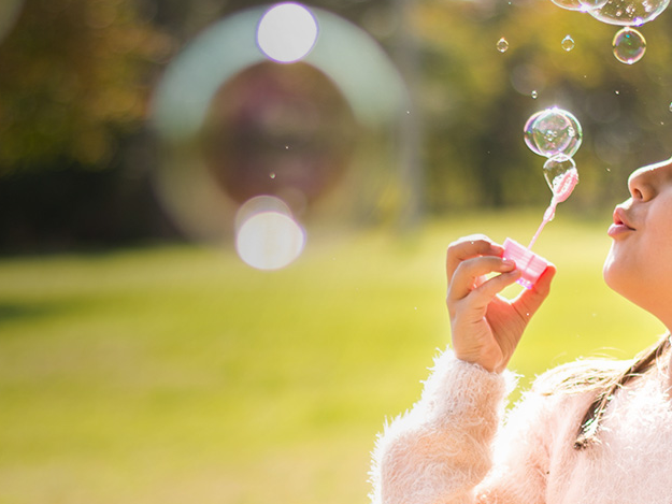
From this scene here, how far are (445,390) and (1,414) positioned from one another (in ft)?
33.2

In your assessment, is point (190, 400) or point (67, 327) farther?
point (67, 327)

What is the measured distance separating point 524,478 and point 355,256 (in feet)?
80.2

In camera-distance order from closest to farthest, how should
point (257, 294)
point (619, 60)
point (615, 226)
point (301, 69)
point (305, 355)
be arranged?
1. point (615, 226)
2. point (619, 60)
3. point (305, 355)
4. point (257, 294)
5. point (301, 69)

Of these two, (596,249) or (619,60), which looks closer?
(619,60)

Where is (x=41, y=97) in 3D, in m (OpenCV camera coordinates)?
(-4.05, -2.13, 19.11)

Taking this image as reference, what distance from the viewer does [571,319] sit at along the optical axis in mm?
13869

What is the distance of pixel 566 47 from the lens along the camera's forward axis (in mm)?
2166

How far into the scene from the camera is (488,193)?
24.1 metres

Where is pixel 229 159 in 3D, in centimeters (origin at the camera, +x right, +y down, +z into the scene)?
(-238, -207, 3095)

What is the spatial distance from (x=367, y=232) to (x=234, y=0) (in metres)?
5.82

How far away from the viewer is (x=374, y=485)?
184 cm

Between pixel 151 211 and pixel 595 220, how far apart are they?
93.6ft

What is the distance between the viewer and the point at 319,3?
2963cm

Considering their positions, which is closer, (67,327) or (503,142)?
(67,327)

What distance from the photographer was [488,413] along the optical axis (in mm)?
1764

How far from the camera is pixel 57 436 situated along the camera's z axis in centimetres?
1041

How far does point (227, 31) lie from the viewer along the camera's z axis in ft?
97.3

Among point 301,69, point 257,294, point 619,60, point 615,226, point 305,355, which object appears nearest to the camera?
point 615,226

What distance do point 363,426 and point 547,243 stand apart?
10.6 m

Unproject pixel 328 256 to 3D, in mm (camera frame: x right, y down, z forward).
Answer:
(-146, 90, 28239)

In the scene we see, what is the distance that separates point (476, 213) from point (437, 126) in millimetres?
2514

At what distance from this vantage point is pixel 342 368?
13268mm
